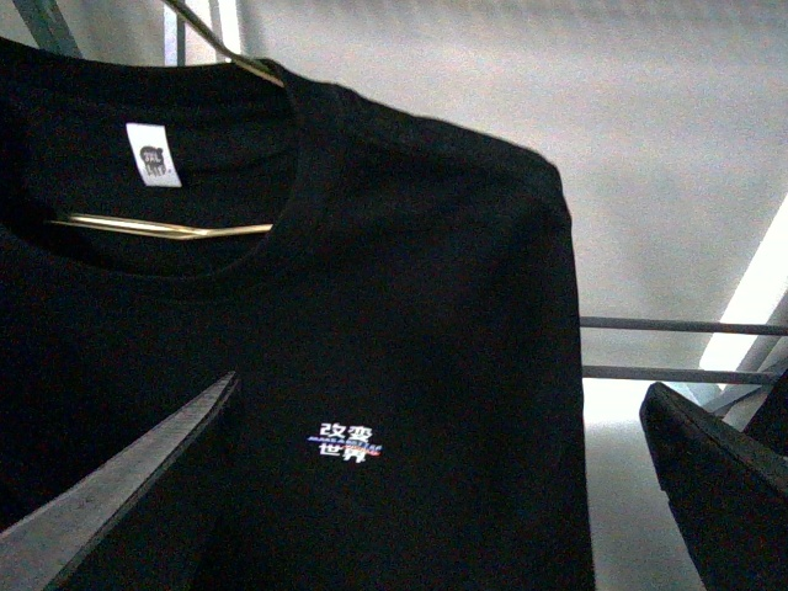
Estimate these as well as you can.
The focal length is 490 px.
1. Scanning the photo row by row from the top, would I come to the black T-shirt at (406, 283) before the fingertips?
yes
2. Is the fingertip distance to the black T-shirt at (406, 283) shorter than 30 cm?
yes
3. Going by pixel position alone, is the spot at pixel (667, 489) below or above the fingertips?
below
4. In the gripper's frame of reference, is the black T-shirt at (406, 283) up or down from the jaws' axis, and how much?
4.3 cm down
